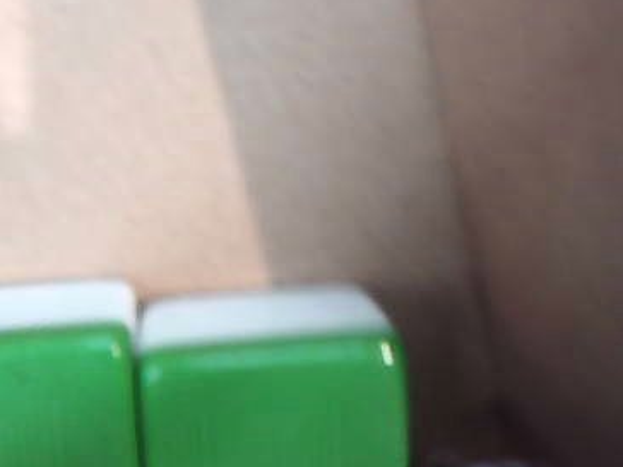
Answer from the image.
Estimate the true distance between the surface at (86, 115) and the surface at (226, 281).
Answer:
1.2 inches
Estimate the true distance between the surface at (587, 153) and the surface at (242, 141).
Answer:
1.8 inches
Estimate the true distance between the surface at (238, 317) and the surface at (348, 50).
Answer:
1.5 inches
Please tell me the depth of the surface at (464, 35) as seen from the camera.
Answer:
3.7 inches
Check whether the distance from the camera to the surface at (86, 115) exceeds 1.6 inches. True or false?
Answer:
True
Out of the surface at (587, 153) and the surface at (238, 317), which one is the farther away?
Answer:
The surface at (238, 317)
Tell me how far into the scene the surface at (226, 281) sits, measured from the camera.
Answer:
4.4 inches
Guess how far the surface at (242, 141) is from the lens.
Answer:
4.2 inches
